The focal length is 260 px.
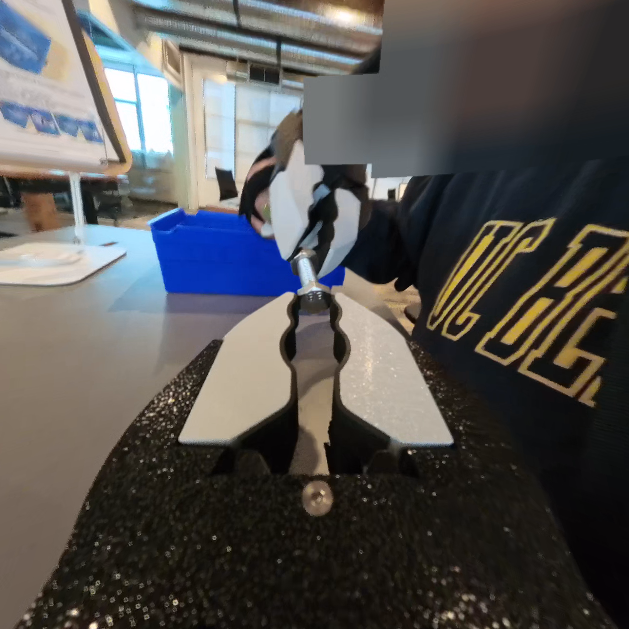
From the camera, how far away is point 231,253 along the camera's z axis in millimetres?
395

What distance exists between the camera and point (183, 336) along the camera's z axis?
1.014 feet

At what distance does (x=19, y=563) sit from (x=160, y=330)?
0.726 feet

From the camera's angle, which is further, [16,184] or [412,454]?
[16,184]

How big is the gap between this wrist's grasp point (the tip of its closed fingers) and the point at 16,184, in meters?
2.68

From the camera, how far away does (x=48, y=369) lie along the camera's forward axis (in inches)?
9.20

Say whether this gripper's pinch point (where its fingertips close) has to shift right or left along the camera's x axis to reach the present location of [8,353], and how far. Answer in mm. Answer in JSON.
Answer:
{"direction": "left", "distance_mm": 282}

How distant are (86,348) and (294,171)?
10.63 inches

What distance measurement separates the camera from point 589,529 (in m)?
0.11

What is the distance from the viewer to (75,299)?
350 millimetres

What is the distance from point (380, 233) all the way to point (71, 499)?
35.2cm

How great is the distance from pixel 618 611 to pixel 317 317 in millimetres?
338

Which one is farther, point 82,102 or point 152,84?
point 152,84

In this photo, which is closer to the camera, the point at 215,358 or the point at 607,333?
the point at 215,358

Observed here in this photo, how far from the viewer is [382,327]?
0.334ft

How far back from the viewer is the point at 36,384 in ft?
0.71

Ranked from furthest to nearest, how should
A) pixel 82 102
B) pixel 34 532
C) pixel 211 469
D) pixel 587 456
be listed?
1. pixel 82 102
2. pixel 34 532
3. pixel 587 456
4. pixel 211 469

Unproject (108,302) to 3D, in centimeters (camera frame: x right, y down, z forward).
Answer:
(-27.9, -1.6, 35.7)

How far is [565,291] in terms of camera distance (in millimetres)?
135

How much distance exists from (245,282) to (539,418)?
0.39 meters

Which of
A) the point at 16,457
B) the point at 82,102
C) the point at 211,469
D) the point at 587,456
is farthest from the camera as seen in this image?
the point at 82,102

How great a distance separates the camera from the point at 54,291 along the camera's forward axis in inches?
14.37

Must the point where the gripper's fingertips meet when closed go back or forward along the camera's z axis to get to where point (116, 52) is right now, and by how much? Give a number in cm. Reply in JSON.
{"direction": "forward", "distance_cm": 385.9}

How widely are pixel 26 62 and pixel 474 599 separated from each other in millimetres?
695

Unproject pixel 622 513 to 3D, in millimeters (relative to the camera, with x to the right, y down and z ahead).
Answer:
(115, 74, 99)

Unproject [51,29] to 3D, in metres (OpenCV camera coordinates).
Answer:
(-0.407, -0.442, 0.409)

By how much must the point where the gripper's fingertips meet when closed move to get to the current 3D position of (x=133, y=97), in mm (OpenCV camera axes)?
(-3342, -3997, 4720)
